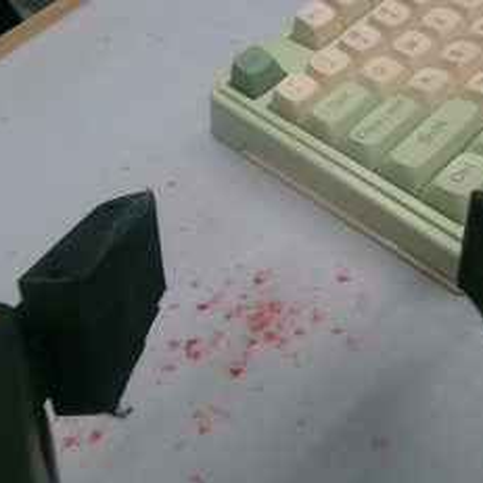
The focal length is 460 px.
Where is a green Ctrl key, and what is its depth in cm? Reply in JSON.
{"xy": [256, 72], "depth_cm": 18.8}
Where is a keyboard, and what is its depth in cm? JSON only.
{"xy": [406, 103], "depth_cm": 16.6}
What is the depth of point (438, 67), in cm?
17.5
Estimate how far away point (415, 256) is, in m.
0.157
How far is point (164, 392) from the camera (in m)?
0.158
